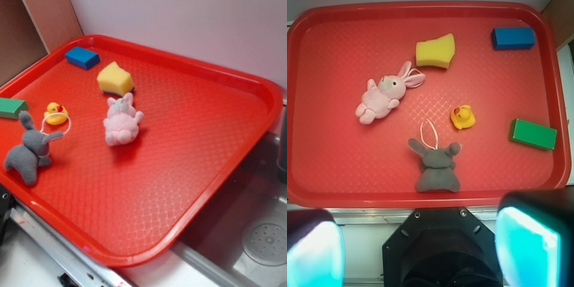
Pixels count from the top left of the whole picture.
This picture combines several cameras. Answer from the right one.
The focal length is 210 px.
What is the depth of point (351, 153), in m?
0.296
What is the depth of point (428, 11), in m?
0.311
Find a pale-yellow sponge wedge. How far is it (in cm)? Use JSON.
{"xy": [436, 51], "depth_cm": 28.1}
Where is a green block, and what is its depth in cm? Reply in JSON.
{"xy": [533, 133], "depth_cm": 28.2}
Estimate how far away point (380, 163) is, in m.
0.294
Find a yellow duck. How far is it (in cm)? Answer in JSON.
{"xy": [462, 117], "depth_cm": 27.7}
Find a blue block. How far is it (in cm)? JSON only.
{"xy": [514, 38], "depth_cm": 30.0}
